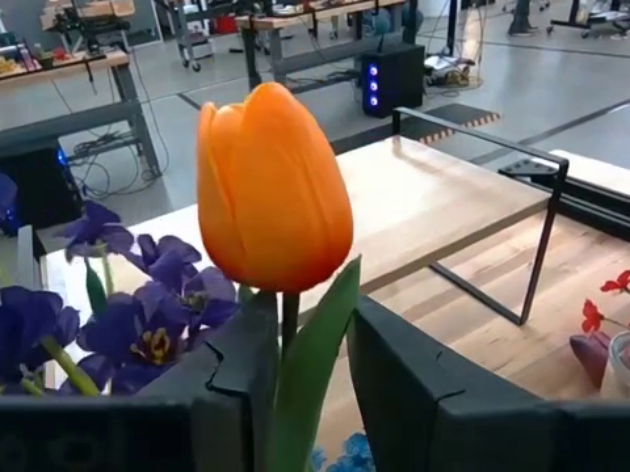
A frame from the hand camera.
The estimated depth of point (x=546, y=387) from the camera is 38.4 cm.
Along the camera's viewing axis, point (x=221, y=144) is 8.9 cm out.
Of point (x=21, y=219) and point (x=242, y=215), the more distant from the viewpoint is point (x=21, y=219).
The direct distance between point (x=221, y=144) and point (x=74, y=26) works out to 330.9 cm.
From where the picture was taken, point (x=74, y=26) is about 266.4 cm away.
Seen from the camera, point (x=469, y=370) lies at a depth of 6.9 cm.
